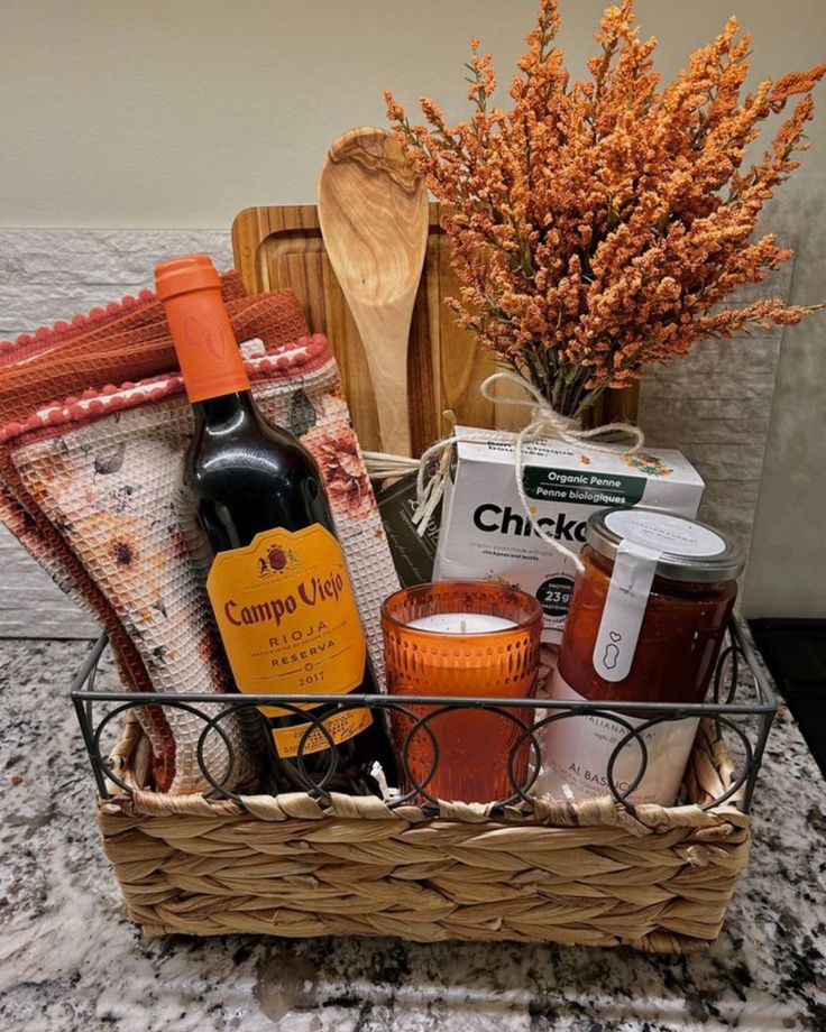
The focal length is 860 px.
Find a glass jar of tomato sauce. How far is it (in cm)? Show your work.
Location: (638, 651)
Edge pixels: (597, 794), (673, 516)
Apparent size = √((673 - 597)² + (794 - 516)²) = 288 px
Physical size ≈ 13.7 cm
Depth = focal length × physical size / apparent size = 860 × 13.7 / 288 = 40.9 cm
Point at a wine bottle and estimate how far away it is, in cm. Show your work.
Location: (272, 551)
Edge pixels: (177, 259), (343, 789)
Apparent size = √((343 - 177)² + (789 - 259)²) = 555 px
Physical size ≈ 26.8 cm
Depth = focal length × physical size / apparent size = 860 × 26.8 / 555 = 41.5 cm
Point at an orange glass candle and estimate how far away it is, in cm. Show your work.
Location: (460, 669)
Edge pixels: (460, 581), (462, 801)
Apparent size = √((462 - 460)² + (801 - 581)²) = 220 px
Physical size ≈ 10.9 cm
Depth = focal length × physical size / apparent size = 860 × 10.9 / 220 = 42.6 cm
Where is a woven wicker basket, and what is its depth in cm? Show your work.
Location: (430, 863)
Edge pixels: (111, 858), (740, 867)
Apparent size = √((740 - 111)² + (867 - 858)²) = 629 px
Physical size ≈ 29.9 cm
Depth = focal length × physical size / apparent size = 860 × 29.9 / 629 = 40.9 cm
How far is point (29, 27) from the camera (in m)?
0.575
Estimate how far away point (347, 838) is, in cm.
39.8
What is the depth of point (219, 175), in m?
0.607
